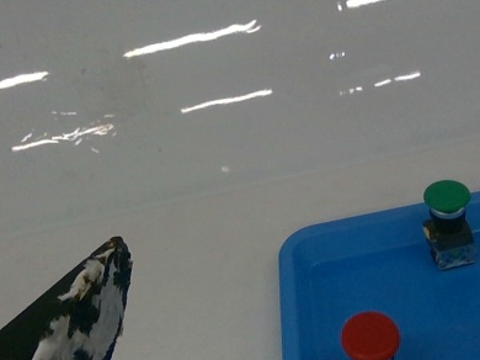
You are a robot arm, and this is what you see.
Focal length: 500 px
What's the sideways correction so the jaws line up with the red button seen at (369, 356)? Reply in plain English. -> Roughly 41 millimeters to the right.
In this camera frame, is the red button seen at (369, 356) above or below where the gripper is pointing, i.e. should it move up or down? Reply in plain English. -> Go down.
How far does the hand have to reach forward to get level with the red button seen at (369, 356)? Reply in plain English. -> About 118 millimeters, forward only.
